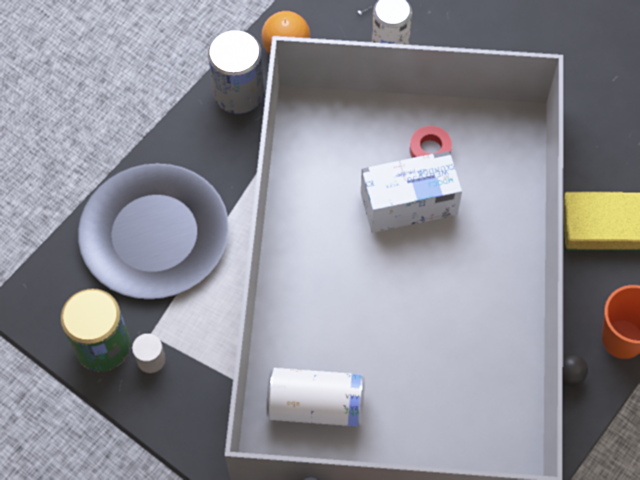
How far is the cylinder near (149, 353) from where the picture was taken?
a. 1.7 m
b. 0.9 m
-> a.
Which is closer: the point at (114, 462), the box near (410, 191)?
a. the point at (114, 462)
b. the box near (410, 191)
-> b.
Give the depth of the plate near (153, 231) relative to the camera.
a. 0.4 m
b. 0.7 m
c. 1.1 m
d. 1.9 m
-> d.
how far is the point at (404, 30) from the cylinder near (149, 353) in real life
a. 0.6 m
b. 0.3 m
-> a.
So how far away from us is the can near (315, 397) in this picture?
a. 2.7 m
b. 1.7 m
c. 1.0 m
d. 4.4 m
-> b.
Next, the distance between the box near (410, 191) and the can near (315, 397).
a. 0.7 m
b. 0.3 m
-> b.
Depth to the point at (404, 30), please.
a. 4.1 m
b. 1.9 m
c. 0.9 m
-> b.
